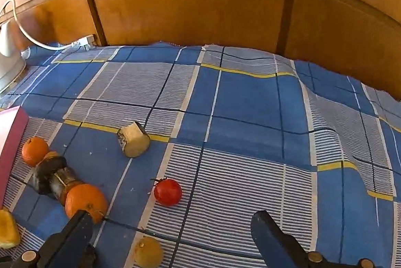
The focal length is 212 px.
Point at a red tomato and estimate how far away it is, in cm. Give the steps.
Location: (167, 192)
Opposite edges: (152, 188), (181, 196)
Size in pixels = sqrt((181 - 152)^2 + (196 - 188)^2) = 30 px
True size ≈ 2.9 cm
Distance from the camera = focal length * true size / size in pixels = 212 * 2.9 / 30 = 20.5 cm
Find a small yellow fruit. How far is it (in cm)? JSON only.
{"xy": [148, 252], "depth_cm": 16.0}
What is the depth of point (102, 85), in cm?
32.7
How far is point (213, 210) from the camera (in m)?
0.20
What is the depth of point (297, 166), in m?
0.21
